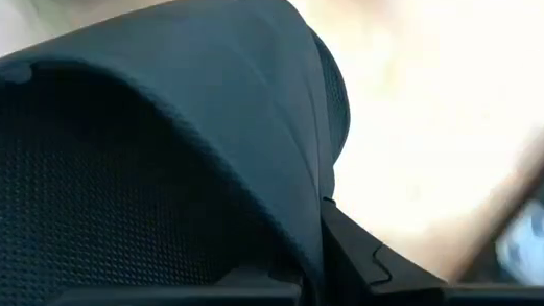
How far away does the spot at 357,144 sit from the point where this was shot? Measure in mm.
about 293 mm
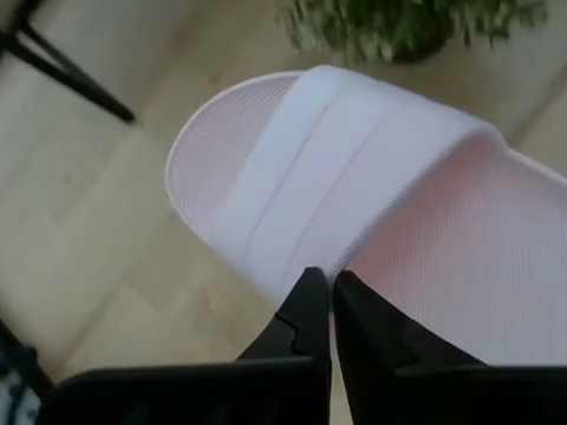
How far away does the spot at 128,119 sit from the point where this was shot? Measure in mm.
about 377 mm
